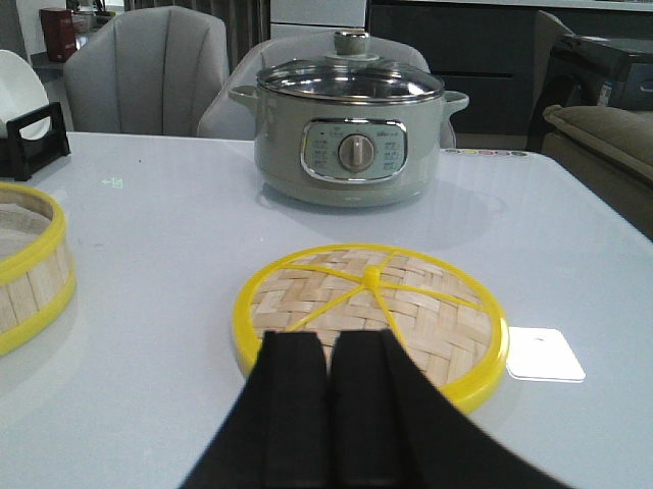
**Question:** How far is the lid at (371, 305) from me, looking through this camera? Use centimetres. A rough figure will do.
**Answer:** Approximately 38 centimetres

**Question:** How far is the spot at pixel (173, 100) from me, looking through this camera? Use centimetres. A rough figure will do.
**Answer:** Approximately 150 centimetres

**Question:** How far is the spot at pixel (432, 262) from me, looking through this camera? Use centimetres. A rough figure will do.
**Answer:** Approximately 48 centimetres

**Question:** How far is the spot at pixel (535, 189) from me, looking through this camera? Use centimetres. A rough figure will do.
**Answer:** Approximately 72 centimetres

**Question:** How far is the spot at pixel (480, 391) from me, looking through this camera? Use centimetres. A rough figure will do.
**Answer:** Approximately 33 centimetres

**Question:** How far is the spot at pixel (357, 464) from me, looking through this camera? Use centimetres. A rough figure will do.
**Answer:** Approximately 8 centimetres

